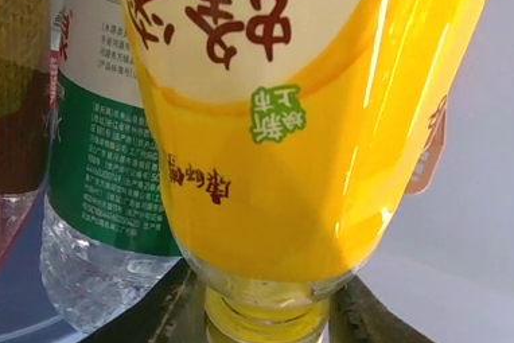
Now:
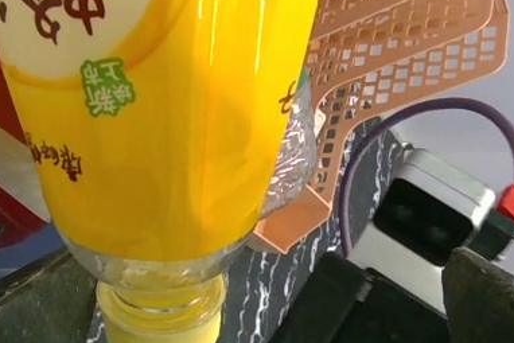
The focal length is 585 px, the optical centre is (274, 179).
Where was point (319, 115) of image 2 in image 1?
hidden
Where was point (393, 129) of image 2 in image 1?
hidden
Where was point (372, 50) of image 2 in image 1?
hidden
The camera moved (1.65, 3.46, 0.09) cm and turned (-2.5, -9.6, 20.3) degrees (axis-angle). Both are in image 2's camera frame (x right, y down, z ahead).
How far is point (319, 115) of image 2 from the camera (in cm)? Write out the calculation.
In image 1: hidden, so can't triangulate
Depth ~ 72.3 cm
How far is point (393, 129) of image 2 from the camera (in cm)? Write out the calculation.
In image 1: hidden, so can't triangulate
Depth ~ 112.0 cm
